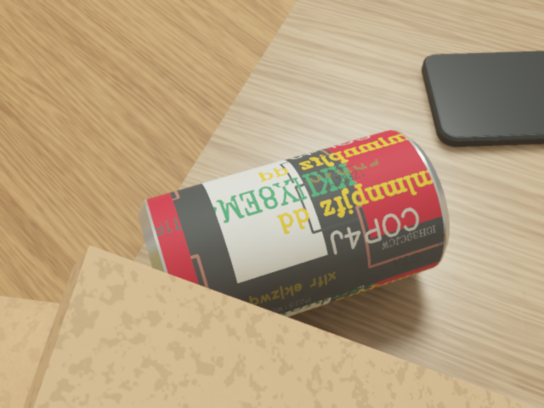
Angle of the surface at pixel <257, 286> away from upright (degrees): 33°
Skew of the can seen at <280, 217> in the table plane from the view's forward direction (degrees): 71°
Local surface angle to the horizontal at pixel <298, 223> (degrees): 23°
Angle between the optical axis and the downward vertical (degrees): 34°
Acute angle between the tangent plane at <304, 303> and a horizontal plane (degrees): 89°
